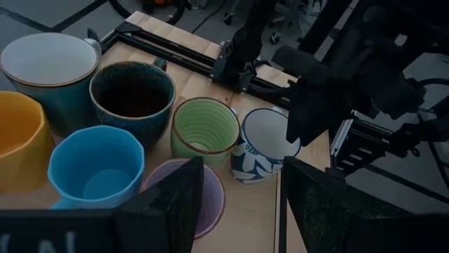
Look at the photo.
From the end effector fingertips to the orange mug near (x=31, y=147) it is 23.7 cm.
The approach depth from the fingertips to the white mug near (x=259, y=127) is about 21.3 cm.
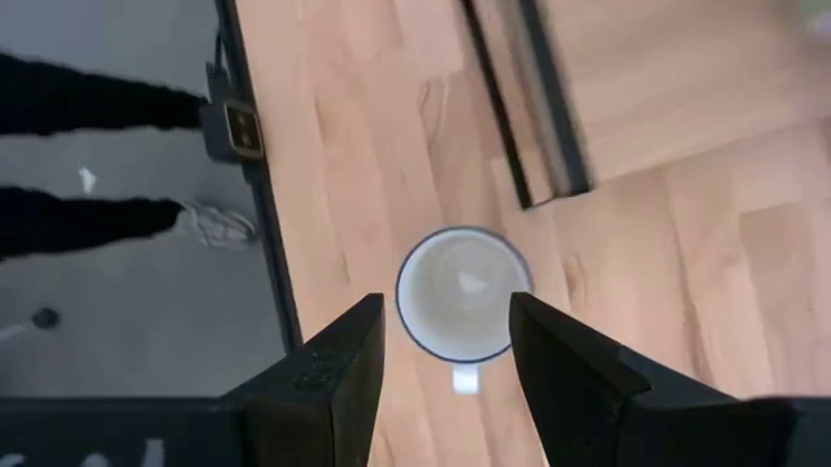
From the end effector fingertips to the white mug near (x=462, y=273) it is 15.4 cm.
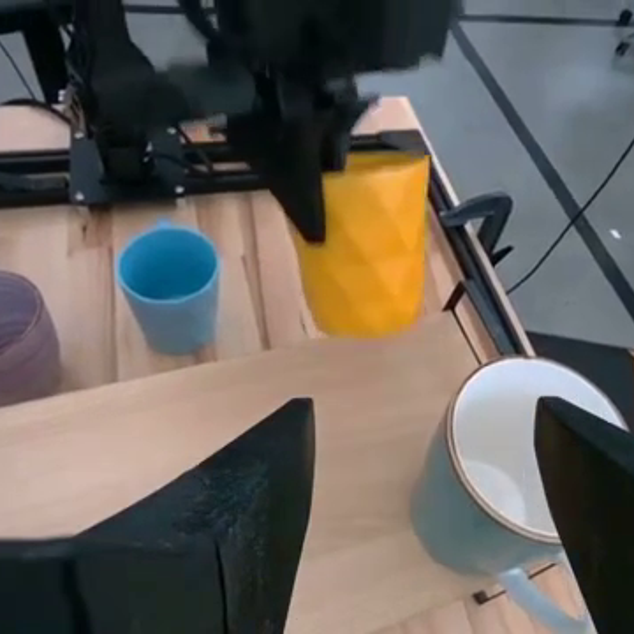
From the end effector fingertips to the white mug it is 17.7 cm.
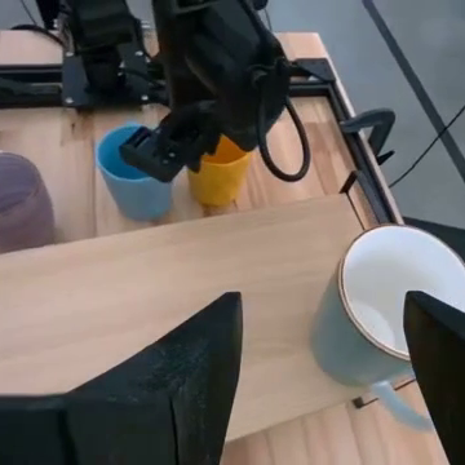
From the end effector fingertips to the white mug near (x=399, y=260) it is 18.1 cm.
